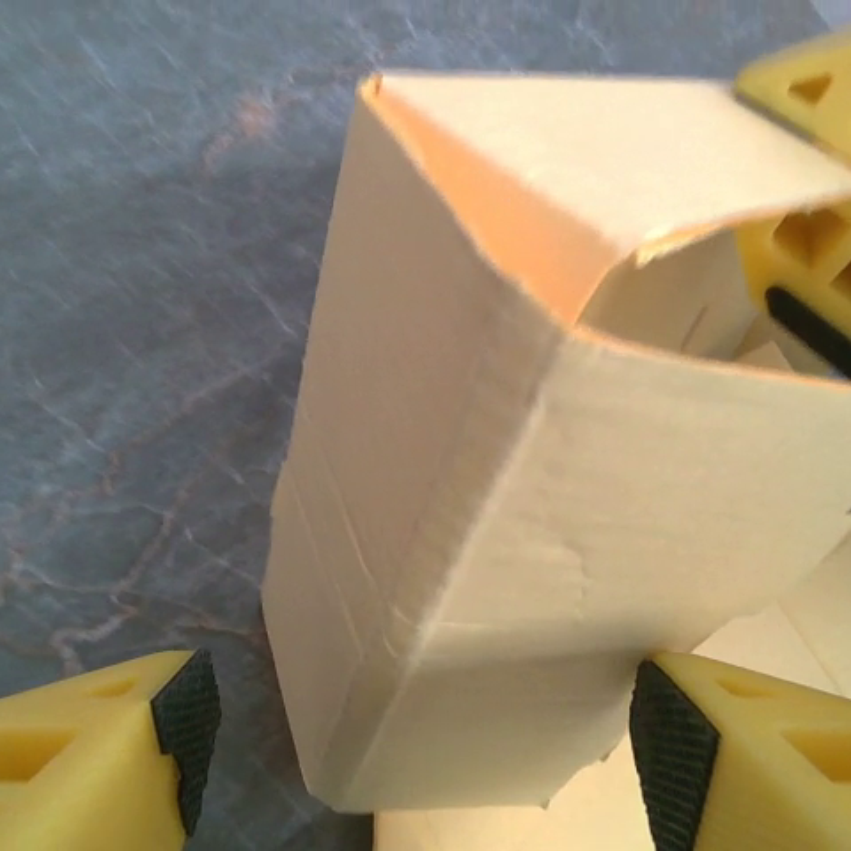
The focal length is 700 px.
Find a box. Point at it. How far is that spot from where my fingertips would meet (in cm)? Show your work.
Where the fingertips would meet: pixel (425, 685), depth ~ 9.4 cm
Box: pixel (568, 479), depth ~ 6.2 cm
Forward = object depth - fingertip depth = 6.2 - 9.4 = -3.2 cm
Right of the fingertips ~ 1.2 cm
Down from the fingertips ~ -3.0 cm
Straight-line distance = sqrt(forward**2 + right**2 + down**2) = sqrt((-3.2)**2 + 1.2**2 + (-3.0)**2) = 4.5 cm
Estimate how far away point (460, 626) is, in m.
0.077
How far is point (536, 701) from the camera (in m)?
0.094
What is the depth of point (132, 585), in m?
0.132
